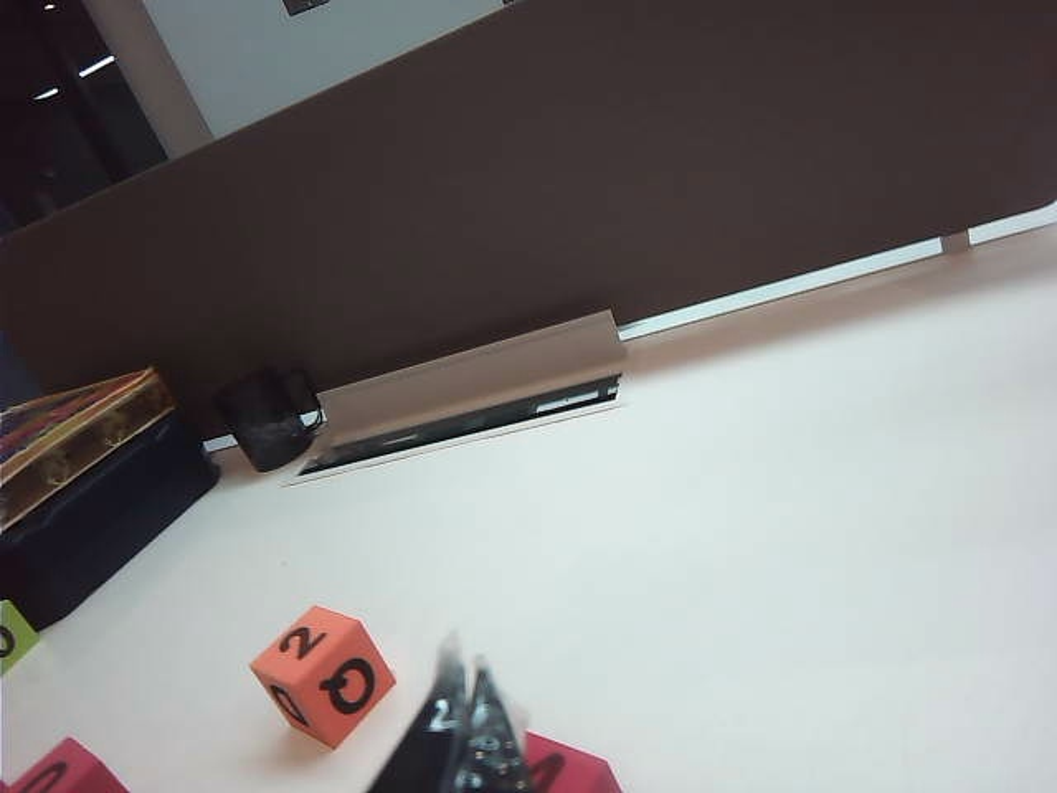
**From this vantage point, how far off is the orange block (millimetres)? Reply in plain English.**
That's 427 millimeters.

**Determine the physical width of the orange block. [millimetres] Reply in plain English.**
Around 70 millimeters, I'd say.

